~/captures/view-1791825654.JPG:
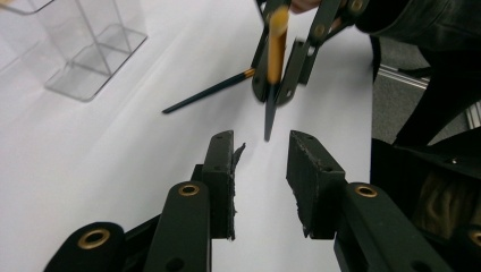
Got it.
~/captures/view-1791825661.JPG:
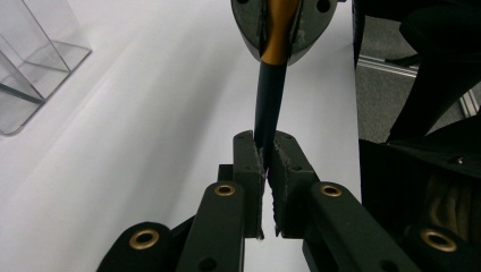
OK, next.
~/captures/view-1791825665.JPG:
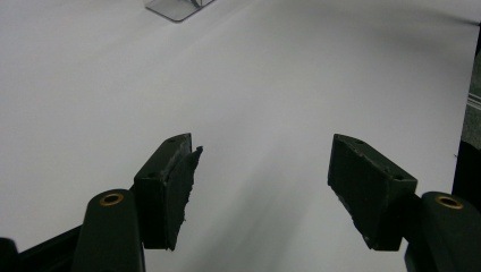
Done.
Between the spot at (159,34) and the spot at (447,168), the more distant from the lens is the spot at (159,34).
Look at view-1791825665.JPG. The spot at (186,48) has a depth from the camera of 26.2 centimetres.
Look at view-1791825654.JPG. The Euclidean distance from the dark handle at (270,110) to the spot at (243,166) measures 10.9 centimetres.
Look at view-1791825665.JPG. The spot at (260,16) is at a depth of 30.4 centimetres.
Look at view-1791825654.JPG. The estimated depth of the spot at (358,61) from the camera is 34.6 centimetres.
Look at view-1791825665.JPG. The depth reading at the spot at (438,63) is 27.7 centimetres.
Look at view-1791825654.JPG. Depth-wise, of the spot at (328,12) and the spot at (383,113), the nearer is the spot at (328,12).
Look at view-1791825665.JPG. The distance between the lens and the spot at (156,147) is 19.4 centimetres.
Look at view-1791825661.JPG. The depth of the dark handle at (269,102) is 8.9 centimetres.
